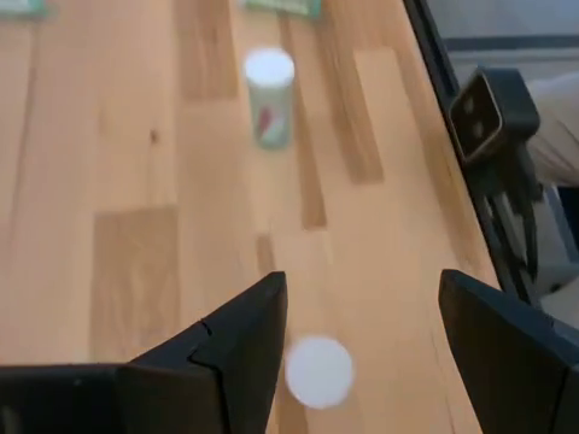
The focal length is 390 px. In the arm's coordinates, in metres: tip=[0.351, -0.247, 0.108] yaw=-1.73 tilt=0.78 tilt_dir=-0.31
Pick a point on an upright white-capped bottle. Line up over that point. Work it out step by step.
Upright white-capped bottle: pixel (319, 370)
Spot straight below the gripper: (316, 340)
Offset right in the picture ≈ -0.006 m
Offset up in the picture ≈ -0.019 m
Picture right, in the arm's axes = (cos(yaw), sin(yaw)) = (cos(-1.73), sin(-1.73)) = (-0.159, -0.987)
Picture up, in the arm's axes = (-sin(yaw), cos(yaw)) = (0.987, -0.159)
Move = offset right × picture right + offset up × picture up = -0.006 × (-0.159, -0.987) + (-0.019) × (0.987, -0.159) = (-0.018, 0.009) m
Target = tip + move = (0.351, -0.247) + (-0.018, 0.009) = (0.333, -0.238) m
Distance to move = √((-0.018)² + 0.009²) = 0.02012 m
Lined up already (within 0.02 m)? 0.02012 ≥ 0.02, so no
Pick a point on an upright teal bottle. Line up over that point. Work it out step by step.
Upright teal bottle: pixel (269, 98)
Spot straight below the gripper: (316, 340)
Offset right in the picture ≈ -0.033 m
Offset up in the picture ≈ 0.116 m
Picture right, in the arm's axes = (cos(yaw), sin(yaw)) = (cos(-1.73), sin(-1.73)) = (-0.159, -0.987)
Picture up, in the arm's axes = (-sin(yaw), cos(yaw)) = (0.987, -0.159)
Move = offset right × picture right + offset up × picture up = -0.033 × (-0.159, -0.987) + 0.116 × (0.987, -0.159) = (0.120, 0.014) m
Target = tip + move = (0.351, -0.247) + (0.120, 0.014) = (0.471, -0.233) m
Distance to move = √(0.120² + 0.014²) = 0.121 m
Lined up already (within 0.02 m)? 0.121 ≥ 0.02, so no
